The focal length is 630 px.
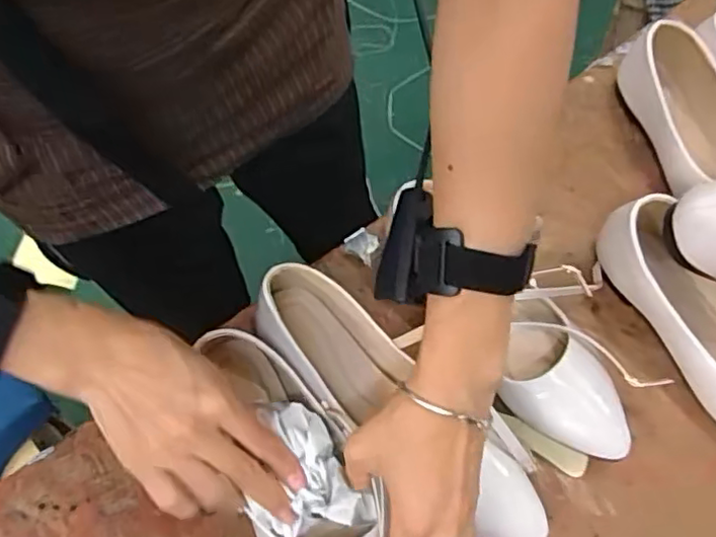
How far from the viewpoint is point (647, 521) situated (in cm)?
41.4

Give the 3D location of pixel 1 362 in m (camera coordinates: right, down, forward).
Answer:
(-0.189, 0.051, 0.347)

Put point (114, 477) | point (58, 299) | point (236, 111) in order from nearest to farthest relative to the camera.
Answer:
point (58, 299) → point (114, 477) → point (236, 111)

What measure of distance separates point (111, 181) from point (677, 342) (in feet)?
1.529

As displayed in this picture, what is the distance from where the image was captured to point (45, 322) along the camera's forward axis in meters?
0.357

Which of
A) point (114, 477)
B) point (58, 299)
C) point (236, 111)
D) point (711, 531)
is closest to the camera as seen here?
point (58, 299)

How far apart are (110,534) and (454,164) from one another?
1.108 ft

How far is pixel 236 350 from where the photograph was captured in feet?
1.551

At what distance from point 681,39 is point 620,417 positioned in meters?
0.371

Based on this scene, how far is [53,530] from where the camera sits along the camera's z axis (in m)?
0.430

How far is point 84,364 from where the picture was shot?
14.35 inches

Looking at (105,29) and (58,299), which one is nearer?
(58,299)

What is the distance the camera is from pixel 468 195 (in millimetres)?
317

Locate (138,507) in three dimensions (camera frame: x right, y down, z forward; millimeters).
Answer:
(-155, 169, 439)

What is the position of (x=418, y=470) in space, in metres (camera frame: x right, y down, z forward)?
(0.034, 0.113, 0.340)

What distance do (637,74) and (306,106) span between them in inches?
12.13

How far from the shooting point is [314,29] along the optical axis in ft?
1.836

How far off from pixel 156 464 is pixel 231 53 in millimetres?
313

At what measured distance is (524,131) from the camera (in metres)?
0.300

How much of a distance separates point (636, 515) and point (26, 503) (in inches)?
17.02

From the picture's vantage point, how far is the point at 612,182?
584 mm

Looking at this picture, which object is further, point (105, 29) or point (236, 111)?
point (236, 111)

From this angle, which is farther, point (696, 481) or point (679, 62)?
point (679, 62)
